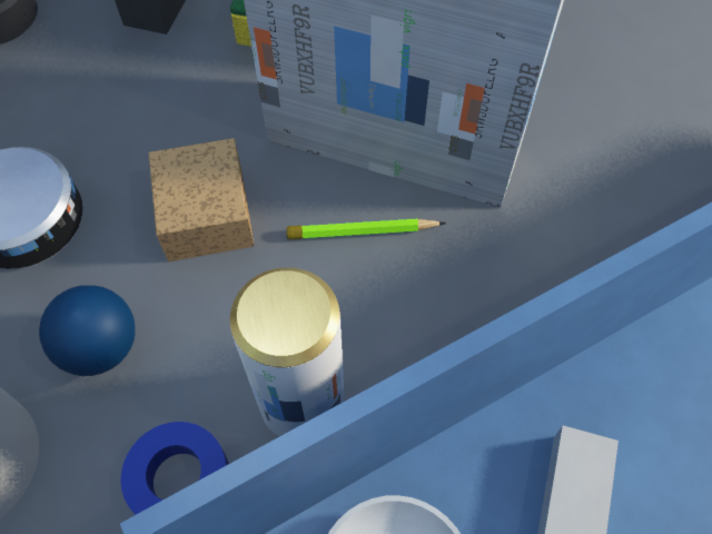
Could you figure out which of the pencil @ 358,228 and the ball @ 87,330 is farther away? pencil
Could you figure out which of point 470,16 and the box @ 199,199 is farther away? box @ 199,199
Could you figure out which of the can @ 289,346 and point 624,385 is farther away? point 624,385
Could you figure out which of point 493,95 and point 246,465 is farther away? point 493,95
